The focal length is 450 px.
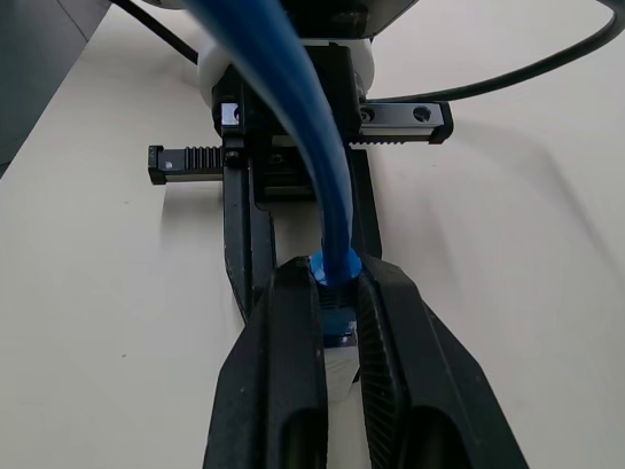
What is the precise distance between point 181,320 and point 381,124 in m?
0.093

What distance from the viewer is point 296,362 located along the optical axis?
0.211 ft

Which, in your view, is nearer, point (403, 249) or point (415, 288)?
point (415, 288)

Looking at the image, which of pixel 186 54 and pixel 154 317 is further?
pixel 186 54

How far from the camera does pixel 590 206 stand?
202 millimetres

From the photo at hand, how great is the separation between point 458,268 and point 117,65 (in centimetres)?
19.3

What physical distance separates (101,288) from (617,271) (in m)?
0.198

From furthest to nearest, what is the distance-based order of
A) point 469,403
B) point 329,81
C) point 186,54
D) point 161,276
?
point 186,54 > point 161,276 > point 329,81 > point 469,403

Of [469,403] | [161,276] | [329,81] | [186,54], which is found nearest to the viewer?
[469,403]

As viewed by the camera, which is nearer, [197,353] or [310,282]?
[310,282]

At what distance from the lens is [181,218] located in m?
0.175

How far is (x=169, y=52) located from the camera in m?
0.236

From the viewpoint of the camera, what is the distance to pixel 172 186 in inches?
7.22

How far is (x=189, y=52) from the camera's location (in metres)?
0.222

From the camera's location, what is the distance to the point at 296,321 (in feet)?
0.231

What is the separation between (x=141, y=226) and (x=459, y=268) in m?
0.124

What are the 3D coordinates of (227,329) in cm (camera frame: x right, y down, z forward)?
(-2.9, 3.2, 15.2)

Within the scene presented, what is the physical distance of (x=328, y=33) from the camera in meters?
0.127

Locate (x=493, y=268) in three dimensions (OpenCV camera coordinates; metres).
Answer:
(0.070, 0.013, 0.179)

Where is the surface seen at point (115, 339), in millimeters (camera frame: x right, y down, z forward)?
(-66, 35, 147)

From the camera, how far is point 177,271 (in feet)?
0.533

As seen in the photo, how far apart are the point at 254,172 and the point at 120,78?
130 mm

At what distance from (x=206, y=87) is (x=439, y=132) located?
0.256 ft
